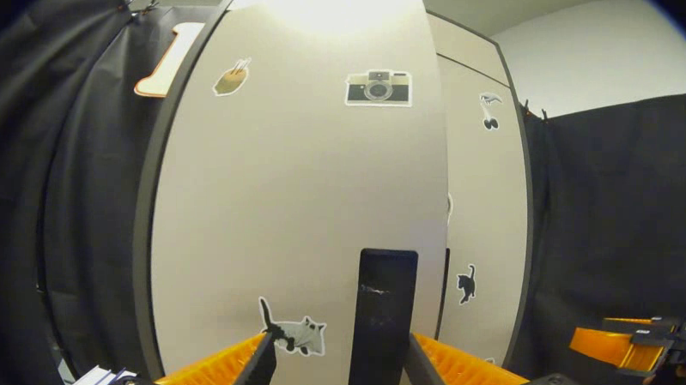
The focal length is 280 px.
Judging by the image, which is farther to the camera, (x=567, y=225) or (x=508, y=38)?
(x=508, y=38)

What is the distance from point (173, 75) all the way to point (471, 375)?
733 mm

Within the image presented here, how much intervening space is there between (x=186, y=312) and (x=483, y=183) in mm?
363

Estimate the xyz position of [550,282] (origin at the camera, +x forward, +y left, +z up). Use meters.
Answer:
(0.769, -0.795, -0.363)

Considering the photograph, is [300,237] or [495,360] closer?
[300,237]

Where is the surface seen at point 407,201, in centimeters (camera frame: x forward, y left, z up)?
(16.3, -3.9, -0.6)

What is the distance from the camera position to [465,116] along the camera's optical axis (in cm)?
34.8

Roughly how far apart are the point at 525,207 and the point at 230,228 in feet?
1.28

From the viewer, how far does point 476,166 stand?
13.04 inches

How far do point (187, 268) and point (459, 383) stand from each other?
17.8 cm

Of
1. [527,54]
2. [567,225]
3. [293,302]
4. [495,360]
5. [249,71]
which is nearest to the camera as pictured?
[293,302]

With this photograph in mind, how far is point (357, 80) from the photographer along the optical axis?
0.19 m

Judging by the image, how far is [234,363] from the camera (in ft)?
0.31

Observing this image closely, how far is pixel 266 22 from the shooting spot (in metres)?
0.21

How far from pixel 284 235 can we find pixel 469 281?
0.830ft

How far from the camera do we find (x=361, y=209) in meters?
0.16

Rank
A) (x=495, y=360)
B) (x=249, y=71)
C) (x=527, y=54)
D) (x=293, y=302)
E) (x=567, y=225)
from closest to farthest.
(x=293, y=302), (x=249, y=71), (x=495, y=360), (x=567, y=225), (x=527, y=54)

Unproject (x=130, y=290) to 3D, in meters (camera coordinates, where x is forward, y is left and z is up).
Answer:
(0.418, 0.453, -0.222)

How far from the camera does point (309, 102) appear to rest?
0.18m

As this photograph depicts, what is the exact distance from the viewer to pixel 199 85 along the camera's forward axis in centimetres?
19.5

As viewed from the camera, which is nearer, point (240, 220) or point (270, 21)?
point (240, 220)

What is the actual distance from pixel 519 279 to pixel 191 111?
451mm

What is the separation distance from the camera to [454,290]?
29.0 cm
